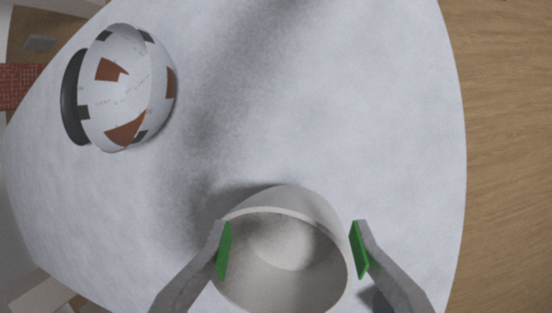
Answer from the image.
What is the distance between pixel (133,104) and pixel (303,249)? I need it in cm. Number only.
31
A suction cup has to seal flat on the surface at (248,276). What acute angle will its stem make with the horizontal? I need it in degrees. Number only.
7
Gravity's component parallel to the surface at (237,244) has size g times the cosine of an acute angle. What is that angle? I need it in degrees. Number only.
9
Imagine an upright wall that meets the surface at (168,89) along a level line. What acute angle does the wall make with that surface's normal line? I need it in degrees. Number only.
76
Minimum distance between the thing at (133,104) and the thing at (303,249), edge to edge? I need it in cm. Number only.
12
